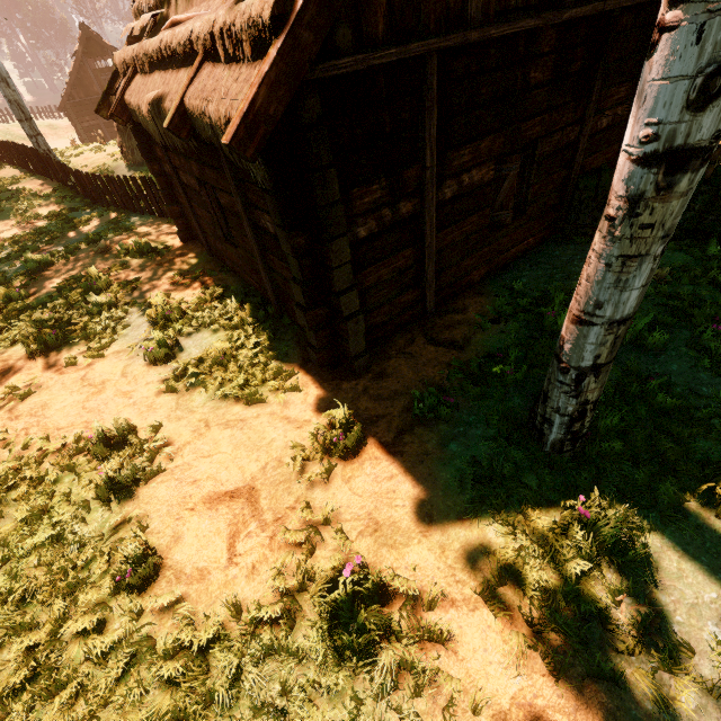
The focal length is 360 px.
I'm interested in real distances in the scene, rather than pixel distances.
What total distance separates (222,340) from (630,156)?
624 cm

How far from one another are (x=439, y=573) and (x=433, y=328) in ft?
12.5

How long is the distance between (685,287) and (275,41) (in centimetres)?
689

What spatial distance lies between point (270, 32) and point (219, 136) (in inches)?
46.1

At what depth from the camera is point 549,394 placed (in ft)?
12.5

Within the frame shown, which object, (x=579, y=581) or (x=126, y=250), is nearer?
(x=579, y=581)

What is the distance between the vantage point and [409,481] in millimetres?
4195

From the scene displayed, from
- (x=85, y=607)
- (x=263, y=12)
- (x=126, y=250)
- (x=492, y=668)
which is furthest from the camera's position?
(x=126, y=250)

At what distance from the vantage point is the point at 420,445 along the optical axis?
4.53 m

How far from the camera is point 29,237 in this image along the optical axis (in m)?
12.9

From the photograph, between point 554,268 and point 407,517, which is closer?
point 407,517

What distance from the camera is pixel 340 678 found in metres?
2.97

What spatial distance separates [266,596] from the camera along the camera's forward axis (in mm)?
3518

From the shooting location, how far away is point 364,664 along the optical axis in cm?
303

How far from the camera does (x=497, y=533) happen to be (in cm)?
366

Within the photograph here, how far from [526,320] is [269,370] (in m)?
4.33

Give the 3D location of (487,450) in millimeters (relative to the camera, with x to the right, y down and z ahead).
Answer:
(1533, 1083, 4359)

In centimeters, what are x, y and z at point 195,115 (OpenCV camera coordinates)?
(-198, -294, 433)

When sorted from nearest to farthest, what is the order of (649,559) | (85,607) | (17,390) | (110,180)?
(649,559) < (85,607) < (17,390) < (110,180)

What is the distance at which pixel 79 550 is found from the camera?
411 cm

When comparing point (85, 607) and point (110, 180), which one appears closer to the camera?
point (85, 607)

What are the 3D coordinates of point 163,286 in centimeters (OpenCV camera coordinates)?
(-473, -178, 868)

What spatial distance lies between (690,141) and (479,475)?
335cm
